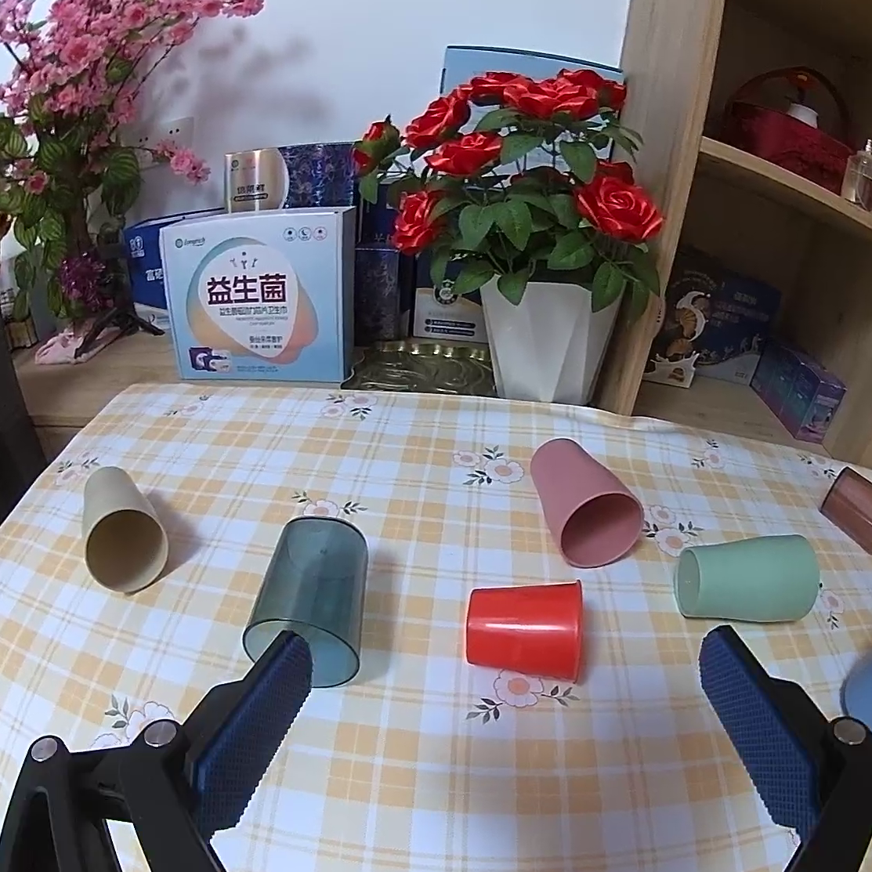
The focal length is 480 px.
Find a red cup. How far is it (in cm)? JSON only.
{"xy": [524, 627], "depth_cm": 26.3}
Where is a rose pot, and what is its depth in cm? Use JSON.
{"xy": [546, 341], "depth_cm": 50.6}
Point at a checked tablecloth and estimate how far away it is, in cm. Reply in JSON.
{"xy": [428, 796], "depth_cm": 22.2}
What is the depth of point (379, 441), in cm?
47.0
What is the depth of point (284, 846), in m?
0.181
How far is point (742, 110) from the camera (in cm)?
48.9
